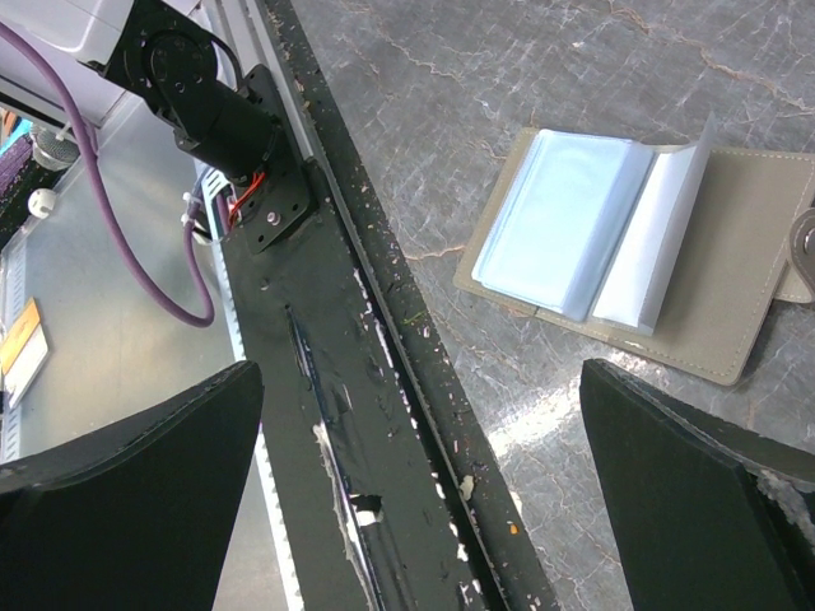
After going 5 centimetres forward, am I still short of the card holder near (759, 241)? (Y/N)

Y

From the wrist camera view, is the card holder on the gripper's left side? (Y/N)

N

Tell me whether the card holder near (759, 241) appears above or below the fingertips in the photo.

above

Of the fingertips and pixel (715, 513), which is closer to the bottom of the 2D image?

pixel (715, 513)

